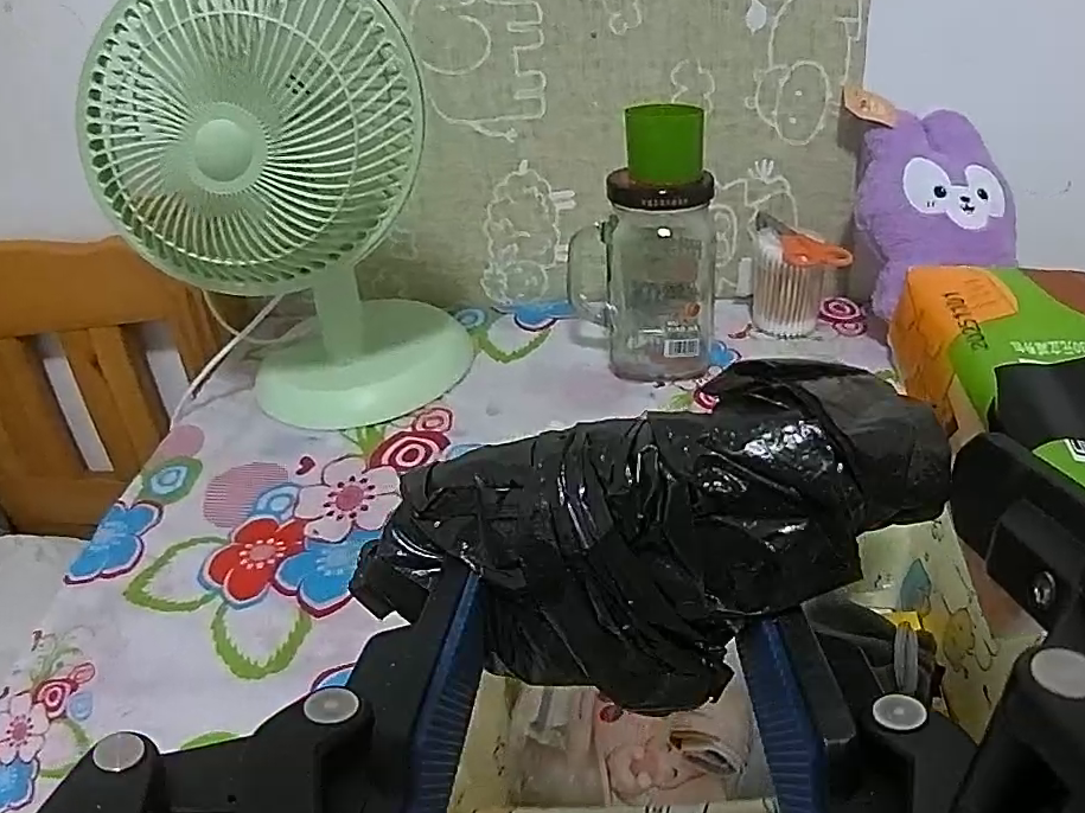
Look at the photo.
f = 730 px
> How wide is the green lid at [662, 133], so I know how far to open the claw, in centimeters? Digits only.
4.8
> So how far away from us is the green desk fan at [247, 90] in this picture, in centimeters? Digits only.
32.0
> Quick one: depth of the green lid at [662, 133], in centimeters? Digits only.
43.9
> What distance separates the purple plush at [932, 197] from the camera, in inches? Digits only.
19.5
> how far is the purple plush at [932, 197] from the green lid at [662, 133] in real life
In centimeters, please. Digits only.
21.8
